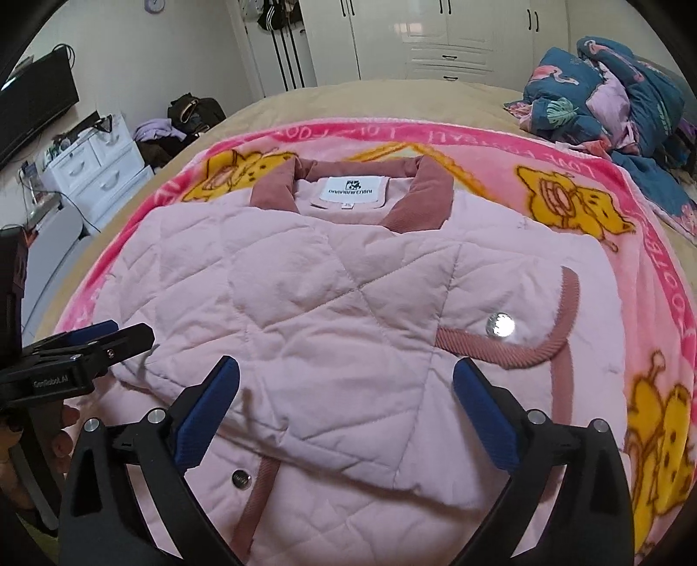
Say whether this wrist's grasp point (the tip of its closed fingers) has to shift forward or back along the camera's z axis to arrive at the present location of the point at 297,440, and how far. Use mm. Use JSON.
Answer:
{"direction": "back", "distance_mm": 21}

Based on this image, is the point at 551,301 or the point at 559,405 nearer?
the point at 559,405

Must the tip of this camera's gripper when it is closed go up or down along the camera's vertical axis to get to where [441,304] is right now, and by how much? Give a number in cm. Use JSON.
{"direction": "up", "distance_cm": 2.6}

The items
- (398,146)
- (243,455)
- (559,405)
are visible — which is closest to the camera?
(559,405)

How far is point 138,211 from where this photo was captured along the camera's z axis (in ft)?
1.33

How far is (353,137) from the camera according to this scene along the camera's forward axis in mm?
465

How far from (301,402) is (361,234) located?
11.0 centimetres

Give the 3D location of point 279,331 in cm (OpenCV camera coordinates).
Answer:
(-3.6, 2.4, 13.8)

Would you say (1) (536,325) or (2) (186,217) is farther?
(2) (186,217)

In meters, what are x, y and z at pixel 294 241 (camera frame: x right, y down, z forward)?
(-0.036, -0.030, 0.177)

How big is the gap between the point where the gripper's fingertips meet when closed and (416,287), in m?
0.05

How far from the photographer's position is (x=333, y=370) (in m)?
0.12

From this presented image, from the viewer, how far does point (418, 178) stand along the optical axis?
27.1cm

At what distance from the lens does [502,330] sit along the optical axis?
4.59 inches

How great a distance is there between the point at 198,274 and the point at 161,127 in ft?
5.69

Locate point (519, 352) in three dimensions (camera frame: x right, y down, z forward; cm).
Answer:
(8.2, 3.2, 10.6)

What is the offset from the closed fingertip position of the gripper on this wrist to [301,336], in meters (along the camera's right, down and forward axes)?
(-0.024, -0.011, 0.005)

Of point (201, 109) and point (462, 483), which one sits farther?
point (201, 109)

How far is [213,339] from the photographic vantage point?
0.14m

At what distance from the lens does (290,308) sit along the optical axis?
0.480ft

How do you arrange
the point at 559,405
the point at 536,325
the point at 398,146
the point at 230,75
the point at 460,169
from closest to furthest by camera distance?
the point at 559,405, the point at 536,325, the point at 460,169, the point at 398,146, the point at 230,75

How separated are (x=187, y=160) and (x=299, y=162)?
568mm

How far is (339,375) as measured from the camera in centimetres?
12.0

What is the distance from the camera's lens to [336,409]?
111 millimetres

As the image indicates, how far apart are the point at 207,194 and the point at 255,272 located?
356 mm

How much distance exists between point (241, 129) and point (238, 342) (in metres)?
0.89

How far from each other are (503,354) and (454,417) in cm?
3.9
